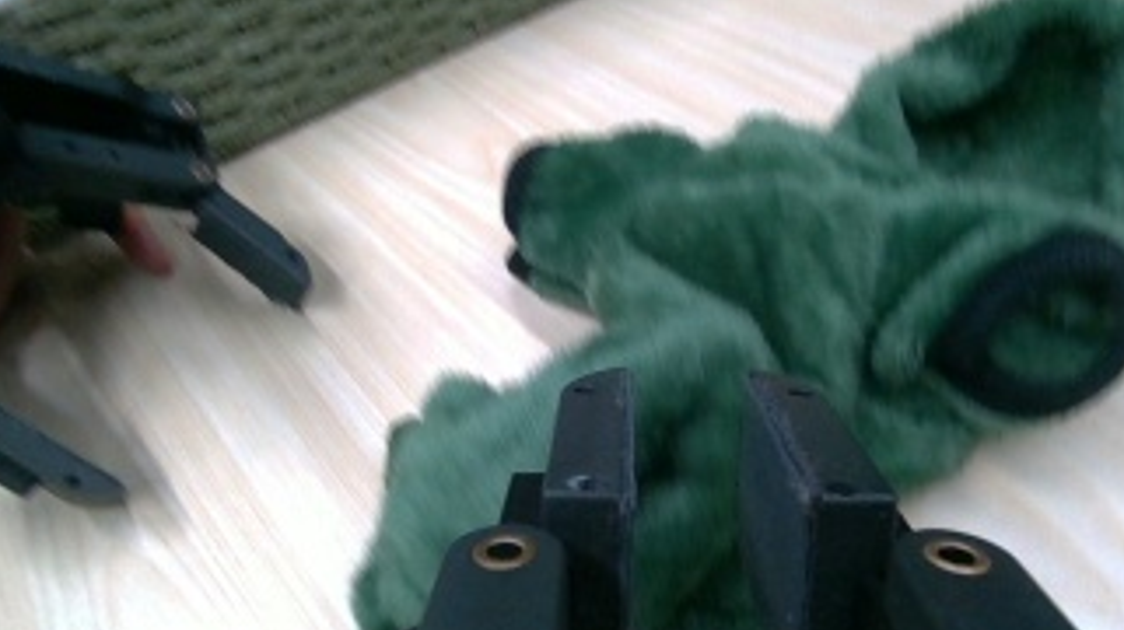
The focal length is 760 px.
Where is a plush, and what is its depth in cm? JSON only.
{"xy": [891, 253], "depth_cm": 16.9}
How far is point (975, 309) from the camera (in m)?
0.163
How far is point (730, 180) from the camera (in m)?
0.195
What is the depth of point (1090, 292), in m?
0.164
